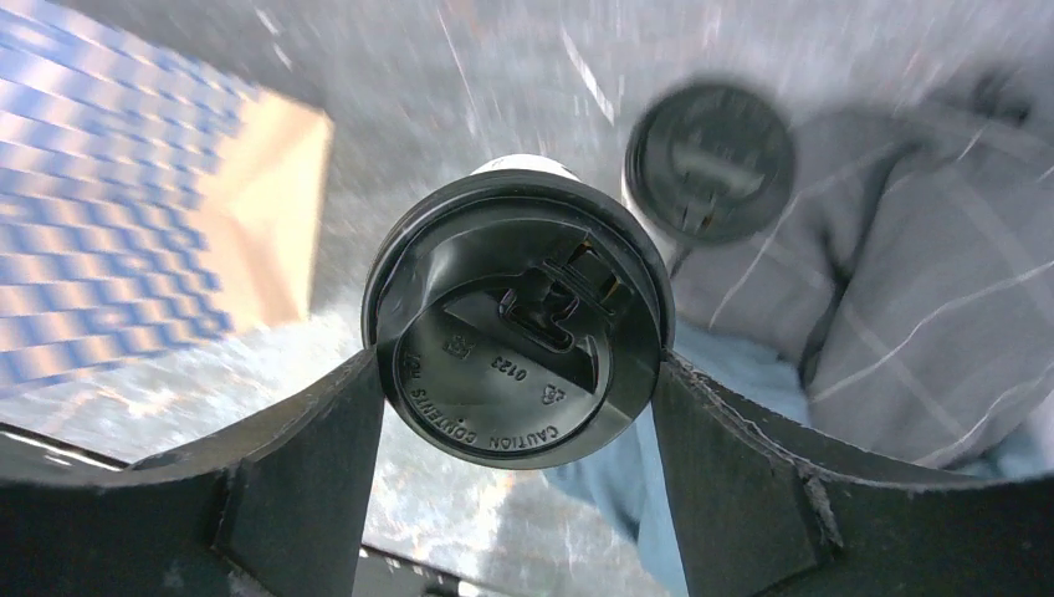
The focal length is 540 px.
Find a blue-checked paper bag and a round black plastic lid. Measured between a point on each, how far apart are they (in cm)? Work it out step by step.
Blue-checked paper bag: at (210, 208), depth ≈ 39.5 cm
Round black plastic lid: at (711, 146), depth ≈ 27.4 cm
Difference across the image ≈ 32.8 cm
Depth difference = 39.5 - 27.4 = 12.1 cm
Straight-line distance = sqrt(difference across the image^2 + depth difference^2) = sqrt(32.8^2 + 12.1^2) = 35.0 cm
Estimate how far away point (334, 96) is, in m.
0.39
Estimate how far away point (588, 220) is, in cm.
13.5
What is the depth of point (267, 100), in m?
0.39
